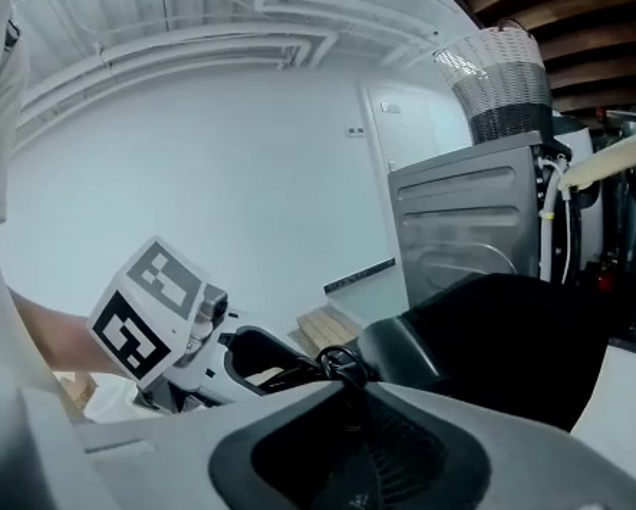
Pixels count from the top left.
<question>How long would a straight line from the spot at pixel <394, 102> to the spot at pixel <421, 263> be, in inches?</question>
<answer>I'd say 95.9 inches.</answer>
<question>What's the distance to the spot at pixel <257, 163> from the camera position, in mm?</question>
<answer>It's 1817 millimetres away.</answer>
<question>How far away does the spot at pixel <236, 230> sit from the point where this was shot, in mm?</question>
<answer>I'd say 1795 millimetres.</answer>
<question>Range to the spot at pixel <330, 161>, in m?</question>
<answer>2.048 metres.</answer>
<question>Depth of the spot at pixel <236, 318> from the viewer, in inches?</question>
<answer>It's 8.8 inches away.</answer>
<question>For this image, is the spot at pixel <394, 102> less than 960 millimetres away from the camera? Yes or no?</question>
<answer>No.</answer>
